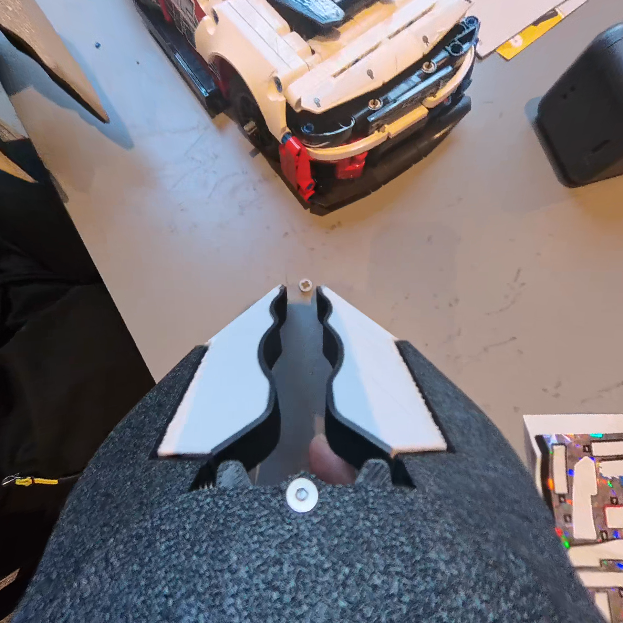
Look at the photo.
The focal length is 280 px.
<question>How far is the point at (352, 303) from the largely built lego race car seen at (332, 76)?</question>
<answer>4.3in</answer>
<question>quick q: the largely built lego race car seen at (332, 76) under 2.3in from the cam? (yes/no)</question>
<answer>No</answer>
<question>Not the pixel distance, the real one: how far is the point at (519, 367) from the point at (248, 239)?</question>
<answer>6.7in</answer>
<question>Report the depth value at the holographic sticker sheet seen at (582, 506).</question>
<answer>5.5in</answer>
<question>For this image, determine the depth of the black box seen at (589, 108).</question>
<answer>5.9in</answer>
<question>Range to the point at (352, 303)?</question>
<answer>6.3in</answer>
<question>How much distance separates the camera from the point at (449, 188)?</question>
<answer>6.9in</answer>
